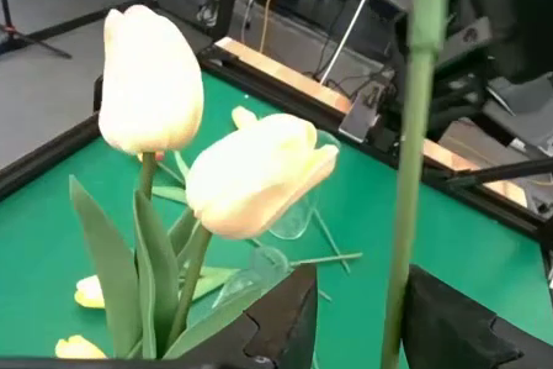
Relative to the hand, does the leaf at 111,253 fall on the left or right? The answer is left.
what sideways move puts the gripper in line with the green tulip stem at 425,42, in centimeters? Looks like 1.0 centimeters to the right.
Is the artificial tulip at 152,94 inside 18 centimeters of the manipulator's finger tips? yes
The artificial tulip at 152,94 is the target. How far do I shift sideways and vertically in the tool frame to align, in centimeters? It's 6.3 centimeters to the left and 4.7 centimeters up.
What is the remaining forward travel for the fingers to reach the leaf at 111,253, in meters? 0.030 meters forward.
